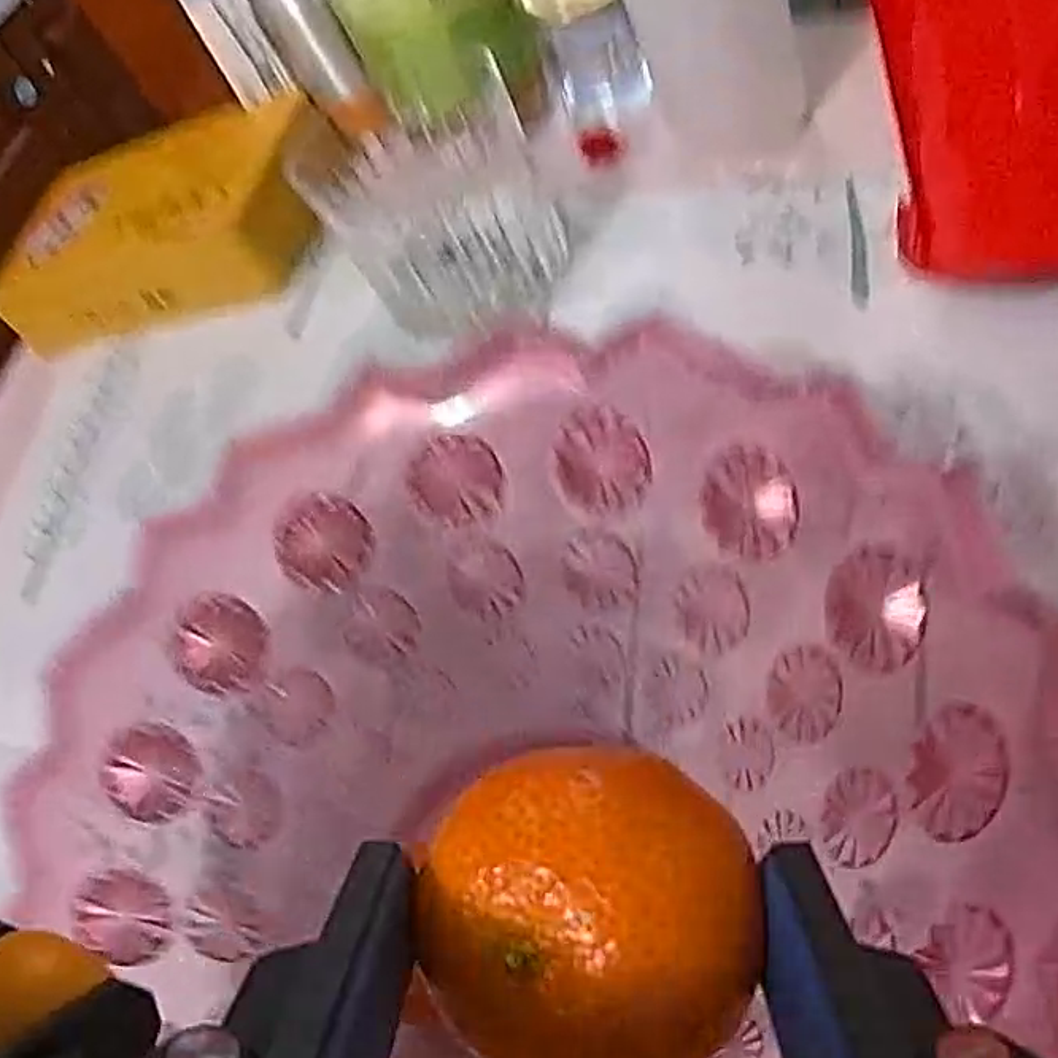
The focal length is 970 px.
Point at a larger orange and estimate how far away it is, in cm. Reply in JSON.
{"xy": [590, 920], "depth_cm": 10.2}
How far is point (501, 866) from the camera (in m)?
0.108
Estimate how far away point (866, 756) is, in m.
0.218
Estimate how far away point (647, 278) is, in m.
0.342
